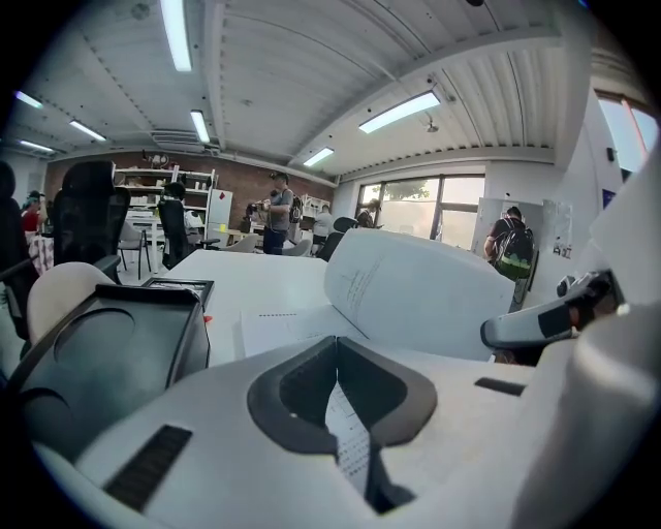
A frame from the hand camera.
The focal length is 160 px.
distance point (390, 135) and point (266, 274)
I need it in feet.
~10.4ft.
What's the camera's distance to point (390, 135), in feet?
~7.4ft.
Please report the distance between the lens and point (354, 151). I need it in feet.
~10.3ft.
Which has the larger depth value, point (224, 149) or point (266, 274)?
Point (224, 149).
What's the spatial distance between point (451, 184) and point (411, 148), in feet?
~3.5ft.
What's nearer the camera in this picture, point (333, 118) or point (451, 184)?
Point (333, 118).
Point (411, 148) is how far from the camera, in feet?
~8.1ft.
